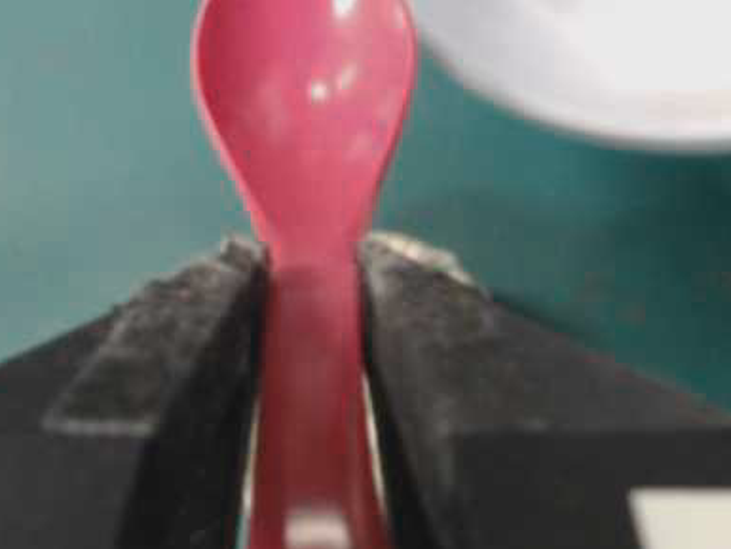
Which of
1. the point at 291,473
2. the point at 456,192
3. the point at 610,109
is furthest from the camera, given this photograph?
the point at 456,192

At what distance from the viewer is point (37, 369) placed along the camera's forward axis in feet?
0.33

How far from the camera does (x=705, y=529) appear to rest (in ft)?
0.25

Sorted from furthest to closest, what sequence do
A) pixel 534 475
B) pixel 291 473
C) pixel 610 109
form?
pixel 610 109 > pixel 291 473 > pixel 534 475

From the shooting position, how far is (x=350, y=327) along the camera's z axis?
158mm

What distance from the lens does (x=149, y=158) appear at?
32.0 cm

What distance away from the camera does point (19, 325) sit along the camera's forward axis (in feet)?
1.02

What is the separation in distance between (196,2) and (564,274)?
12.8 cm

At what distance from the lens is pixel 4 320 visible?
0.31 m

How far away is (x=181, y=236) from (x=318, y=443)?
0.554ft

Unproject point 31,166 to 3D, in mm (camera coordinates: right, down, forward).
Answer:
(-89, -29, 327)

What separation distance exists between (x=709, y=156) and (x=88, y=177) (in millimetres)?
156

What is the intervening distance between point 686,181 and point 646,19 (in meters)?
0.04

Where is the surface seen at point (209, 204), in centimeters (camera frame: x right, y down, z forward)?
(-3.9, -1.8, 31.1)

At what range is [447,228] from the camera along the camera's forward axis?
29.3 cm

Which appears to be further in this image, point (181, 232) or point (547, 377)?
point (181, 232)

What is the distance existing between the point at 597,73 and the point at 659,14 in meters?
0.02

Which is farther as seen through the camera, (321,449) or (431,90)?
(431,90)

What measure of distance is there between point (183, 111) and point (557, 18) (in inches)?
4.00

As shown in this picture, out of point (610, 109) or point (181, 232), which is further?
point (181, 232)

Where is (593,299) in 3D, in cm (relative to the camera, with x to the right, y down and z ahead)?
(5.1, 0.6, 28.0)

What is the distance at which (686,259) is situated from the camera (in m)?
0.28

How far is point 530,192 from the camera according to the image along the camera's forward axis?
0.29 metres
